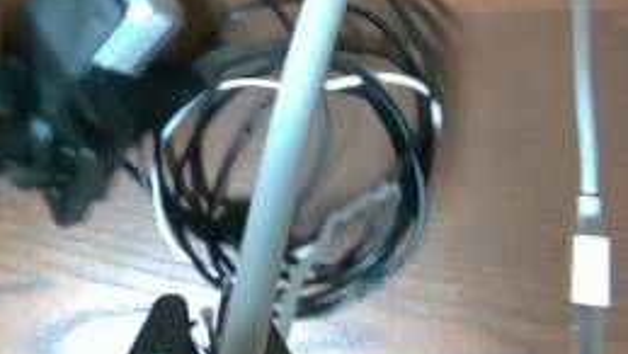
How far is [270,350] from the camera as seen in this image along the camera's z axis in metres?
0.083

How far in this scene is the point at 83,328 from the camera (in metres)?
0.473

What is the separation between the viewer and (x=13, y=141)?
32.8 centimetres

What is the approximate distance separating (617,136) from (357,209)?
0.459 feet

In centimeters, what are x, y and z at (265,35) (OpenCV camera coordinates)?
(-2.9, -8.3, 45.5)

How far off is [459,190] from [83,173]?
0.209 metres

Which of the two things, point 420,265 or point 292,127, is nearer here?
point 292,127

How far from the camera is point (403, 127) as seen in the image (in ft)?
1.463

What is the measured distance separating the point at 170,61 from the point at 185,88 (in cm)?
3.0

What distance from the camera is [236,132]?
45.8 cm

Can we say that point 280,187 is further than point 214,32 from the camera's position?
No

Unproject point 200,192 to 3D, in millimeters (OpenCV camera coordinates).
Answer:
(-67, 9, 462)

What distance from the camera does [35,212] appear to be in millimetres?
472

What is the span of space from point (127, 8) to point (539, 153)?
9.48 inches

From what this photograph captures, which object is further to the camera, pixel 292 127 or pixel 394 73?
pixel 394 73

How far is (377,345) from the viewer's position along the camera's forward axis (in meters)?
0.459

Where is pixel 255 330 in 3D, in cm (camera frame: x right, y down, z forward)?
(-0.6, 1.5, 7.8)

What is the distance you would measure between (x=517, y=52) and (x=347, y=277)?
154 mm

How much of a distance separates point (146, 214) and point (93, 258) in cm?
4.3

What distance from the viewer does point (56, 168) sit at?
13.74 inches

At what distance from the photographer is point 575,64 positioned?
0.440 metres
